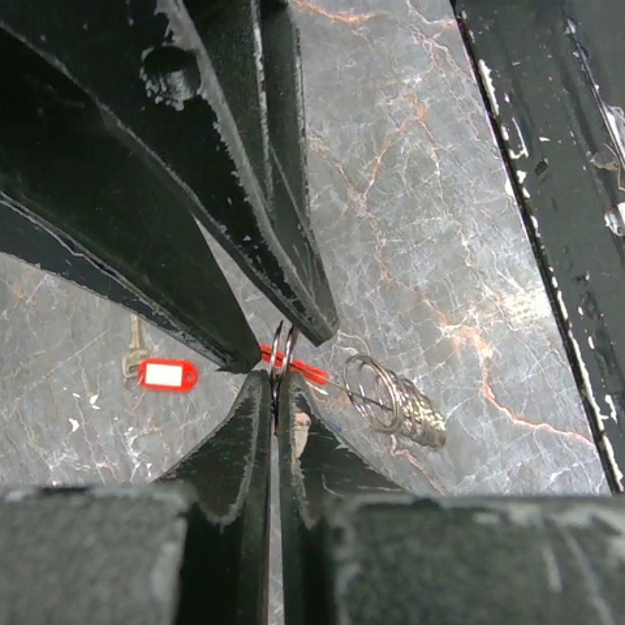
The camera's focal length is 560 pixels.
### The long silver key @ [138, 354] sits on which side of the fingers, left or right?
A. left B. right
A. left

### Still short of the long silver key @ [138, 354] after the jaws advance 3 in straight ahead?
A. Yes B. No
A. Yes

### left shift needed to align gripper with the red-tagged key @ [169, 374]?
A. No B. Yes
B. Yes

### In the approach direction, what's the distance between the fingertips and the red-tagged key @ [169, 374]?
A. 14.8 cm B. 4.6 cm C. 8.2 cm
A. 14.8 cm

